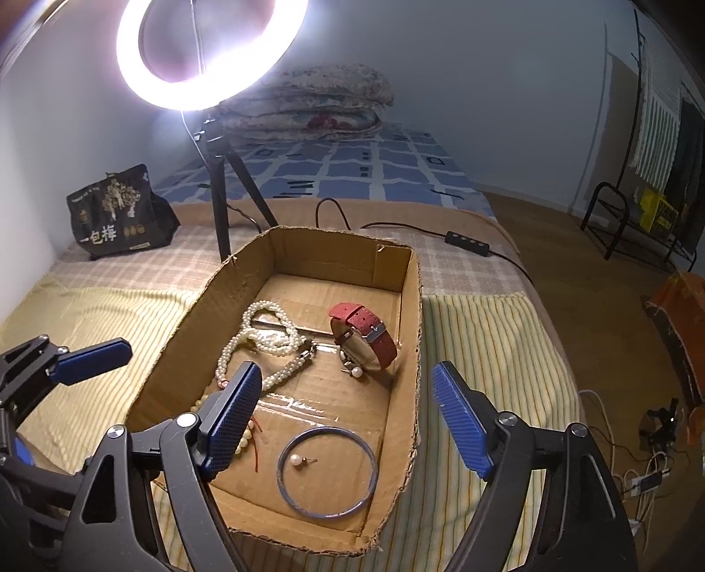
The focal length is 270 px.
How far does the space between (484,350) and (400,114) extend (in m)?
1.424

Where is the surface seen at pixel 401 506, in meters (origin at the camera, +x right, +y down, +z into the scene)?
(0.039, 0.150, 0.144)

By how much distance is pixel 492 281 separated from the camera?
319 millimetres

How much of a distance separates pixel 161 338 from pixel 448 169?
0.838m

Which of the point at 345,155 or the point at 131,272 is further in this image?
the point at 345,155

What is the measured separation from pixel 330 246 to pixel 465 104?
1.443m

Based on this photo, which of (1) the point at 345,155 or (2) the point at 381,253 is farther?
(1) the point at 345,155

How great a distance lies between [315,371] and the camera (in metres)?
0.226

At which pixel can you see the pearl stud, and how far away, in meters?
(298, 461), 0.162 meters

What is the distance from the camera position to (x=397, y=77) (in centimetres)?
106.6

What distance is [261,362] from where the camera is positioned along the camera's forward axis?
23.0cm

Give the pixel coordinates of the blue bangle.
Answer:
(328, 471)

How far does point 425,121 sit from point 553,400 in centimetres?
149.0

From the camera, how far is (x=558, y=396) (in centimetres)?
18.8

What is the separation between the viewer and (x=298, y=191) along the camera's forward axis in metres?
0.549

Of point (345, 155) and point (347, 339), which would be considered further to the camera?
point (345, 155)

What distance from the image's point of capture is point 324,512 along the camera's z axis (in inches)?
5.42

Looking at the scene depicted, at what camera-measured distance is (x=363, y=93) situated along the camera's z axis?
767 mm

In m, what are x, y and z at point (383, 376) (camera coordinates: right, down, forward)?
(0.032, 0.072, 0.222)
